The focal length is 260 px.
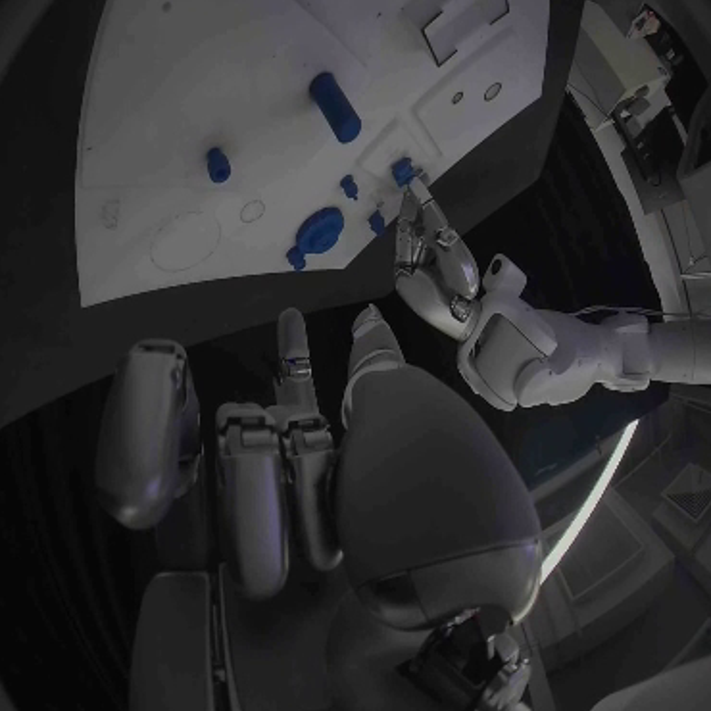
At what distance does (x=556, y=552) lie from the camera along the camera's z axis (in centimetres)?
99.5

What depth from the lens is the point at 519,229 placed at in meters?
1.172

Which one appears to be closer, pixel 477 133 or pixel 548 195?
pixel 477 133

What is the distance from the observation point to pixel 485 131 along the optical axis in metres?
0.271

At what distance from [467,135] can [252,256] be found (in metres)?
0.284

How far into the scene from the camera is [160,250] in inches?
6.73

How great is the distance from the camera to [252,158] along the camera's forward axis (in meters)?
0.147

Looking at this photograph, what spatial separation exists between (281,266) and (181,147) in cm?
22.1

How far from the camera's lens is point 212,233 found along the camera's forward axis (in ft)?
0.652

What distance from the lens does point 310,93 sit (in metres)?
0.127

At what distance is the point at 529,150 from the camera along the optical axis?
1.258ft

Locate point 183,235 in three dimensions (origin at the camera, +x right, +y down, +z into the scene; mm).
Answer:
(-140, -81, 177)

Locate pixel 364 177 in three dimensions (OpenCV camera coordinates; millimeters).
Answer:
(10, -156, 260)

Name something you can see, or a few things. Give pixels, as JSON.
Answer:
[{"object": "board", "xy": [187, 54]}]

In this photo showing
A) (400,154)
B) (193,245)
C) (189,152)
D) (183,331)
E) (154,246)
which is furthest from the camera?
(183,331)

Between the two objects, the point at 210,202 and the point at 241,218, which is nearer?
the point at 210,202

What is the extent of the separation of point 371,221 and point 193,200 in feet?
0.795

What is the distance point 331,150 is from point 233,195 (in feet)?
0.291
